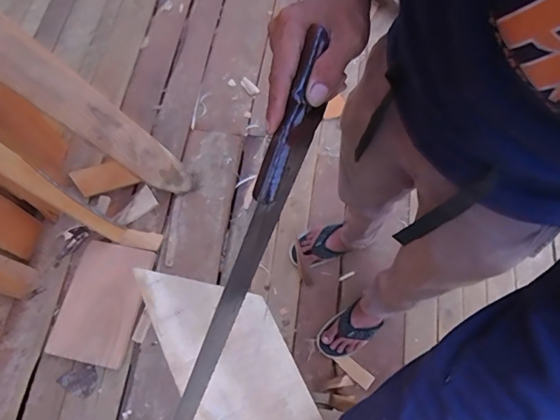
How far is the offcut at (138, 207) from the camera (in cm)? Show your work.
Edges: (116, 223), (152, 192)
Real size ≈ 14.5 cm
Apparent size = √((152 - 116)² + (223 - 192)²) = 48 px
Focal length ≈ 440 px
Depth = focal length · real size / apparent size = 440 · 14.5 / 48 = 132.9 cm
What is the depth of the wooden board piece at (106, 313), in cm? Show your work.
Edges: (120, 245), (83, 362)
Real size ≈ 34.5 cm
Apparent size = √((120 - 83)² + (362 - 245)²) = 123 px
Depth = focal length · real size / apparent size = 440 · 34.5 / 123 = 123.4 cm
